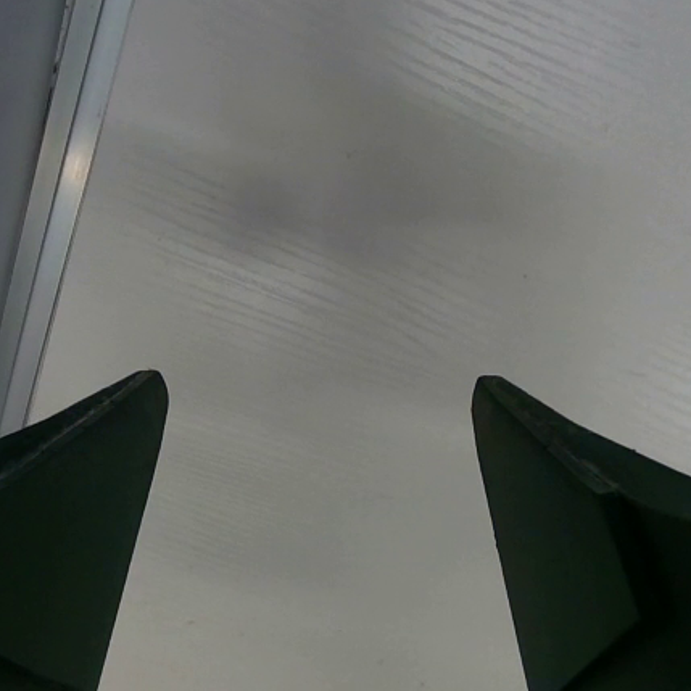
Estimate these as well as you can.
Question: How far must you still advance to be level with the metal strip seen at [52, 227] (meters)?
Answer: 0.074 m.

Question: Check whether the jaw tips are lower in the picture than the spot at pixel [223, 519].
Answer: No.

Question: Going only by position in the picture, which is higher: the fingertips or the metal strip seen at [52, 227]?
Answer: The metal strip seen at [52, 227].

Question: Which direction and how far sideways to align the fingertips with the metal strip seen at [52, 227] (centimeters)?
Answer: Left by 9.2 cm.

